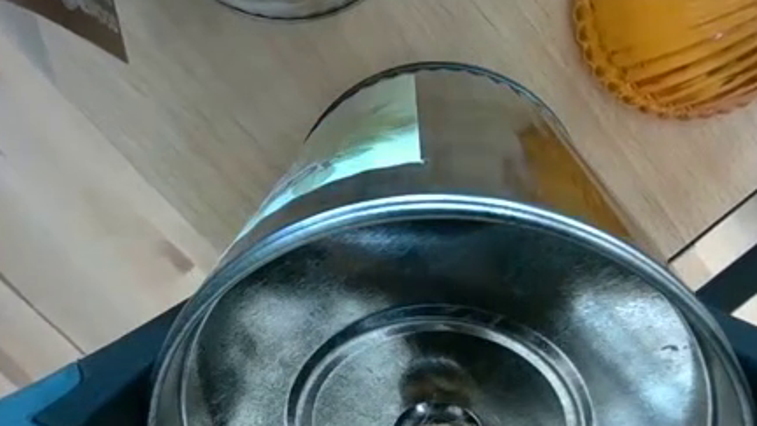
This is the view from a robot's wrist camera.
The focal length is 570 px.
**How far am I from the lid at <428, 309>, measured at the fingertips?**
About 0.033 metres.

